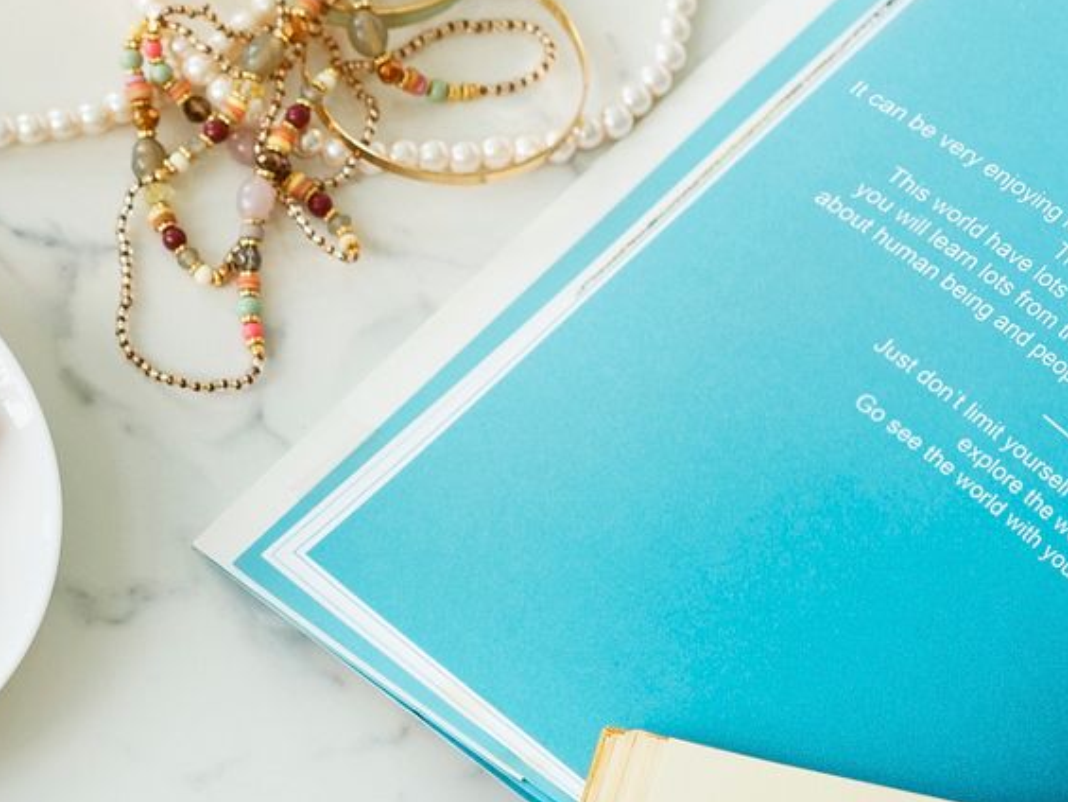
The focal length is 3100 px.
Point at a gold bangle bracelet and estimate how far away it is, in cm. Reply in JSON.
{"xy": [481, 173], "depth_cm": 71.8}
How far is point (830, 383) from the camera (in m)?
0.693
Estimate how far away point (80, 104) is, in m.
0.708
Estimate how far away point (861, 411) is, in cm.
69.1
